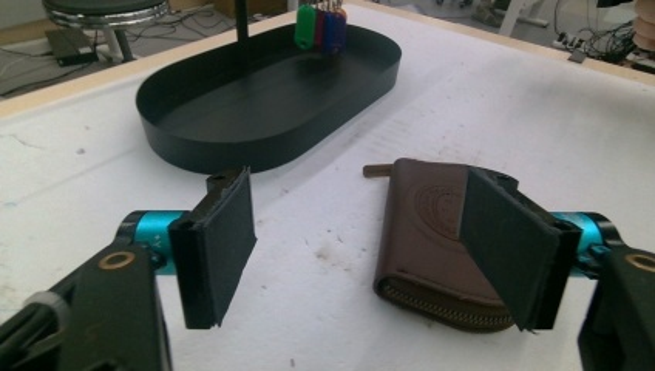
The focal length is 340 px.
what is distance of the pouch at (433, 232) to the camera 0.186 m
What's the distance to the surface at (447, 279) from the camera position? 0.166 m
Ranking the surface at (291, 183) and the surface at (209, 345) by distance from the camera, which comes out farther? the surface at (291, 183)
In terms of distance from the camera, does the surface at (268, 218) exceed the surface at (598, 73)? nope
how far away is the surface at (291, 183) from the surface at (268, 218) 0.038 m
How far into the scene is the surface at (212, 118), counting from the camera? 0.303 m
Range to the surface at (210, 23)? 2.239 m
